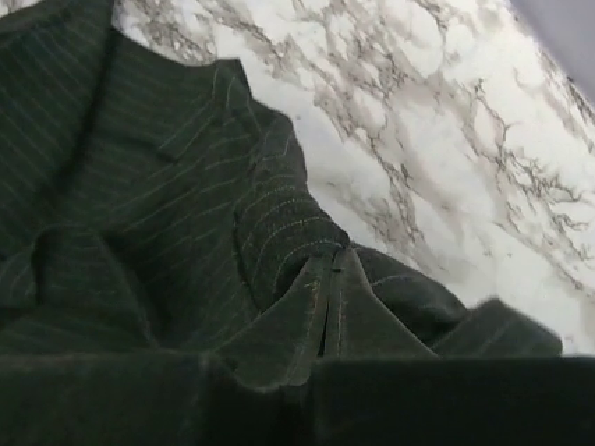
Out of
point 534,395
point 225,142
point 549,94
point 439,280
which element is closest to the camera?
point 534,395

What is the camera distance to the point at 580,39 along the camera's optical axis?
1.590 feet

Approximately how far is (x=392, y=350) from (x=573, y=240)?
18.42 inches

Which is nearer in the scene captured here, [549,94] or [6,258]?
[6,258]

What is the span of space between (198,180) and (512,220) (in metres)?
0.28

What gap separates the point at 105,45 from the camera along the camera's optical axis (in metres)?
0.48

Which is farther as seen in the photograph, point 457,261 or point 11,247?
point 457,261

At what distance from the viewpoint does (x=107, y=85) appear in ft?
1.57

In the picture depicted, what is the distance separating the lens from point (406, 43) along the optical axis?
515 millimetres

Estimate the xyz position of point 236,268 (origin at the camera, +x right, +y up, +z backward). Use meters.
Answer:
(-0.042, -0.031, -0.395)

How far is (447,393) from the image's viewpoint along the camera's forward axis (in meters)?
0.03

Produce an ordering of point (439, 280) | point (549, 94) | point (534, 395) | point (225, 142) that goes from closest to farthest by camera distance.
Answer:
point (534, 395), point (225, 142), point (439, 280), point (549, 94)

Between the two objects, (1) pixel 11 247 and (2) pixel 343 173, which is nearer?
(1) pixel 11 247

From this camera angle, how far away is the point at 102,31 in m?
0.48

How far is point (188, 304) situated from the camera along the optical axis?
40.6 centimetres

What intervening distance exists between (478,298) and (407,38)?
257mm

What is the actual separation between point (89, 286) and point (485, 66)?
1.312 ft

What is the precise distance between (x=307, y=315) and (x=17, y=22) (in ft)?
1.58

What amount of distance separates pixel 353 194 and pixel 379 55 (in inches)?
5.57

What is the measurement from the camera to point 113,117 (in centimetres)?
46.9

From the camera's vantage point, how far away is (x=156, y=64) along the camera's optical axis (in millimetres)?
483

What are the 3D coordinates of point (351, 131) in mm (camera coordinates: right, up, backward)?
(50, 84, -496)

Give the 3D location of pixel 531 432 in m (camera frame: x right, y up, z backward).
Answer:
(0.013, -0.012, -0.031)
